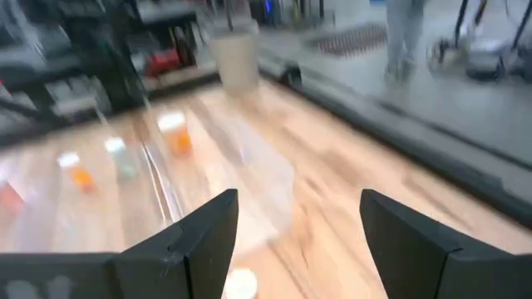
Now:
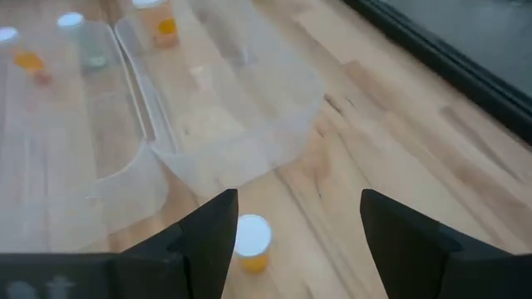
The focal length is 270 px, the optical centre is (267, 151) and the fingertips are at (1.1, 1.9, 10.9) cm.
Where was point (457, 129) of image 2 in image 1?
[417, 193]
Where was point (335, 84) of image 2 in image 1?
[315, 170]
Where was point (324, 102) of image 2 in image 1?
[307, 186]
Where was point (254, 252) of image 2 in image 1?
[243, 297]
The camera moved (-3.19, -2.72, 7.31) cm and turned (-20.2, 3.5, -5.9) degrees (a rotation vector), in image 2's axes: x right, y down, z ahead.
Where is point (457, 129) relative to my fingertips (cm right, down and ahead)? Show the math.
In image 1: (417, 193)
Lens distortion: small
Corrected for the turn = (417, 193) rotated by (20.2, -3.5, 5.9) degrees = (396, 111)
Parallax in x = 396 - 457 = -61 px
Pixels from centre = 396 - 267 = 129 px
Depth = (focal length * move right - pixels from centre * move ahead) / parallax = (270 * (-3.19) - 129 * 7.31) / (-61) = (-861.3 - 942.99) / (-61) = -1804.29 / (-61) = 29.6 cm
Right of the camera ≈ 21.2 cm
Down from the camera ≈ -2.3 cm
From the fingertips = (right, down, depth) - fingertips = (21.2, -2.3, 29.6) - (1.1, 1.9, 10.9) = (20.1, -4.2, 18.7) cm
If I closed now, would that point be between the fingertips? no
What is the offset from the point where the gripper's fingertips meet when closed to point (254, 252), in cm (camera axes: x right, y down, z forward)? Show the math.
In image 1: (243, 297)
Lens distortion: small
Corrected for the turn = (243, 297) rotated by (20.2, -3.5, 5.9) degrees = (221, 187)
Parallax in y = 187 - 252 = -65 px
Pixels from centre = 187 - 151 = 36 px
Depth = (focal length * move down - pixels from centre * move ahead) / parallax = (270 * (-2.72) - 36 * 7.31) / (-65) = (-734.4 - 263.16) / (-65) = -997.56 / (-65) = 15.3 cm
Right of the camera = (x - centre x) * depth / focal length = (254 - 267) * 15.3 / 270 = -0.7 cm
Down from the camera = (y - centre y) * depth / focal length = (252 - 151) * 15.3 / 270 = 5.7 cm
From the fingertips = (right, down, depth) - fingertips = (-0.7, 5.7, 15.3) - (1.1, 1.9, 10.9) = (-1.8, 3.8, 4.4) cm
If I closed now, would that point be between the fingertips? no
